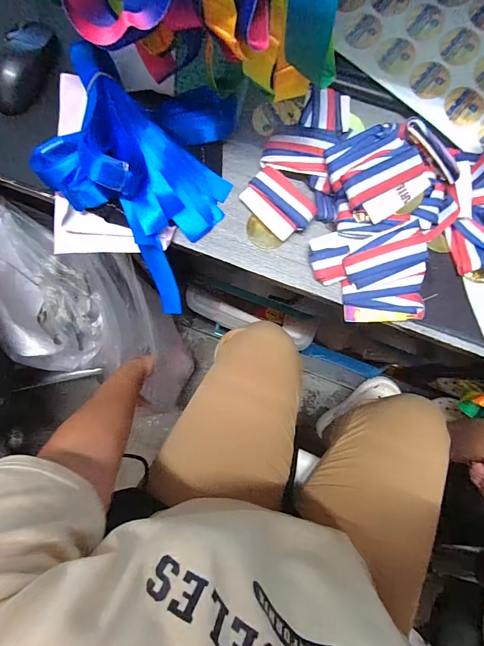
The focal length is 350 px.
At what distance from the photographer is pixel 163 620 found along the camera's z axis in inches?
7.28

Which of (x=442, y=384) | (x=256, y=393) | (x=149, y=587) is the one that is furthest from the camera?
(x=442, y=384)

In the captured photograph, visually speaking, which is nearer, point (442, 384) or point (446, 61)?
point (446, 61)

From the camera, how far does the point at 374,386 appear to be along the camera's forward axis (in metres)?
0.87

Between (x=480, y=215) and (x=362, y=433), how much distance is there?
0.32 meters

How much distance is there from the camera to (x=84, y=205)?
1.175ft

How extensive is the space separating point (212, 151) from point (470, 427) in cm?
62.2

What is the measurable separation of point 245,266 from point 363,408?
1.097 feet

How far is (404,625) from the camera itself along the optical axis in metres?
0.45

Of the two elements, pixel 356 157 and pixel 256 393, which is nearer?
pixel 356 157

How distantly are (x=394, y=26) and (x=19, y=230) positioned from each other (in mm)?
594

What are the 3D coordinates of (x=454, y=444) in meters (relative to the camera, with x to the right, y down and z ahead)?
(0.397, 0.227, 0.653)

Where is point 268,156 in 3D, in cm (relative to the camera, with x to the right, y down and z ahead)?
(2.9, -18.0, 37.9)

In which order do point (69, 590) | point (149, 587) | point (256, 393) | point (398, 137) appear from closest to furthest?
point (69, 590), point (149, 587), point (398, 137), point (256, 393)

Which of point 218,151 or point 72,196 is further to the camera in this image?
point 218,151

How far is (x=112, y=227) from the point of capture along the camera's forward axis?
1.308 feet

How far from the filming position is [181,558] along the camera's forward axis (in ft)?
0.73

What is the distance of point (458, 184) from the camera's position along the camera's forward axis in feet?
1.21

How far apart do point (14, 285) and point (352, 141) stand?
0.54m

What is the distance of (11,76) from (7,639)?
0.50 metres

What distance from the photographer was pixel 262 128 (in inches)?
15.71

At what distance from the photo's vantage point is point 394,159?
0.33 metres

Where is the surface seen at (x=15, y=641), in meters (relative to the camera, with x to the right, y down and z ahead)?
(-0.097, 0.136, 0.149)
